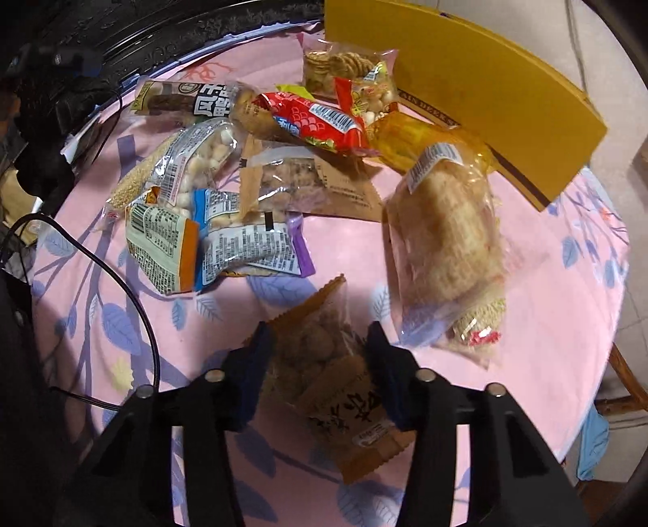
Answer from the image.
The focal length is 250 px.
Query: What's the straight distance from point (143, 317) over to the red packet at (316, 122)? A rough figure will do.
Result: It comes to 17 cm.
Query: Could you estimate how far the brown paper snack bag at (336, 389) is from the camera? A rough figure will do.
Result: The depth is 10 cm.
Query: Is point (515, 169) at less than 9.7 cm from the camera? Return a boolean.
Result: False
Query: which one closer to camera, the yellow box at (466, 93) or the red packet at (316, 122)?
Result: The red packet is nearer the lens.
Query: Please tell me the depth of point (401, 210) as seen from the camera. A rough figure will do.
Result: Around 13 cm.
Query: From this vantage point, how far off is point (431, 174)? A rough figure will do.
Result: The camera is 11 cm from point (431, 174).
